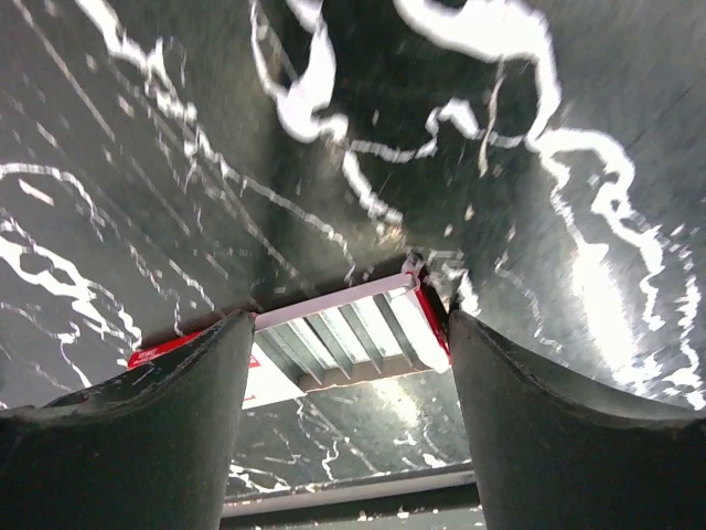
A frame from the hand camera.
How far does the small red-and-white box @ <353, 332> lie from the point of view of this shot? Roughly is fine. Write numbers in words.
sixteen centimetres
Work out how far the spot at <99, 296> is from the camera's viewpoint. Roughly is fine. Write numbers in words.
seventeen centimetres
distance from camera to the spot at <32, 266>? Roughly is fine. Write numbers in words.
sixteen centimetres
